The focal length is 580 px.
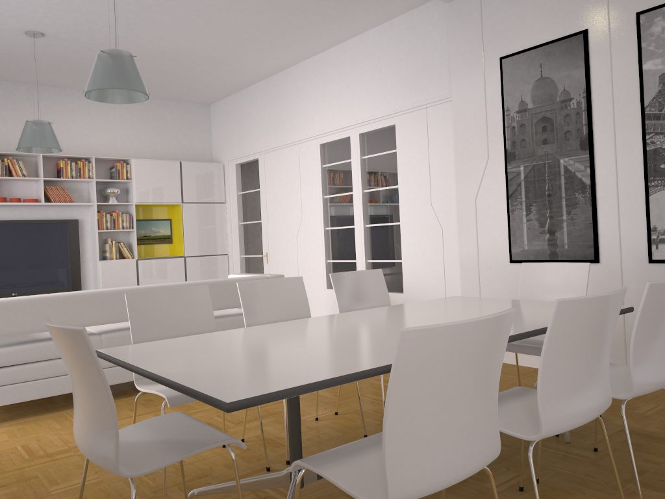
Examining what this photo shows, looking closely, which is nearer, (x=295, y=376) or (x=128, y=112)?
(x=295, y=376)

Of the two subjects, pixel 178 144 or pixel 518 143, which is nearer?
pixel 518 143

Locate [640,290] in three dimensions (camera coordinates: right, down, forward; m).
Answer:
(2.21, 0.38, 4.13)

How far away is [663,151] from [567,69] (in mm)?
988

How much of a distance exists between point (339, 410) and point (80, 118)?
21.2 ft

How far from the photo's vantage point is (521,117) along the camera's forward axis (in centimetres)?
482

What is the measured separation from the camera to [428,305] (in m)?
3.55

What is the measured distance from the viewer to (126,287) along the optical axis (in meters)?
4.52

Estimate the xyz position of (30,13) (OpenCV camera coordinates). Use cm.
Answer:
(-295, -218, 561)

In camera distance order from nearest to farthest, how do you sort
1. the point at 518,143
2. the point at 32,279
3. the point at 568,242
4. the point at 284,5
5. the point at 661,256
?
the point at 661,256
the point at 568,242
the point at 518,143
the point at 284,5
the point at 32,279

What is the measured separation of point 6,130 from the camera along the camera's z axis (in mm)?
7731

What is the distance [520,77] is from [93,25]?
14.1ft

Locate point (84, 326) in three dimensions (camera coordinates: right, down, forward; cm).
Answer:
(-185, 66, 430)

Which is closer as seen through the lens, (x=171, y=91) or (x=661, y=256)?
(x=661, y=256)

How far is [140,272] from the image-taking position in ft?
27.6

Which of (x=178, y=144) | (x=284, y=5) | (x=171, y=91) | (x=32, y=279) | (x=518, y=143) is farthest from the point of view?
(x=178, y=144)

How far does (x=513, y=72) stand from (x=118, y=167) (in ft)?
19.0

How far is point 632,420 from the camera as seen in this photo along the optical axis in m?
3.40

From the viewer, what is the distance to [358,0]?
5680mm

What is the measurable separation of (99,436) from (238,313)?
346 centimetres

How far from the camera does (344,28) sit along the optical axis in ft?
21.0

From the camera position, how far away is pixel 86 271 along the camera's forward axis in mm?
8218

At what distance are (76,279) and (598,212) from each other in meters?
6.75
